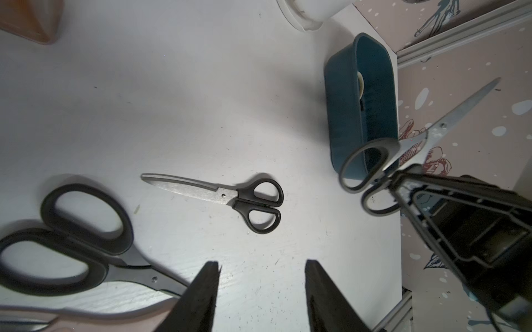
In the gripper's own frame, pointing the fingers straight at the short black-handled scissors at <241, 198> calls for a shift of 1.0 inches to the left and 2.0 inches down.
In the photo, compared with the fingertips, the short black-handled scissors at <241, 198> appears higher.
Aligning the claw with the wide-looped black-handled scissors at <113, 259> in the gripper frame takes 4.9 inches to the left and 1.9 inches down.
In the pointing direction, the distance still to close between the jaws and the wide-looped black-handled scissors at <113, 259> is 1.6 inches.
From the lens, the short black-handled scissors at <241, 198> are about 8.9 inches away.
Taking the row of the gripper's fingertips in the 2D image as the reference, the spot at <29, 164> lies above it.
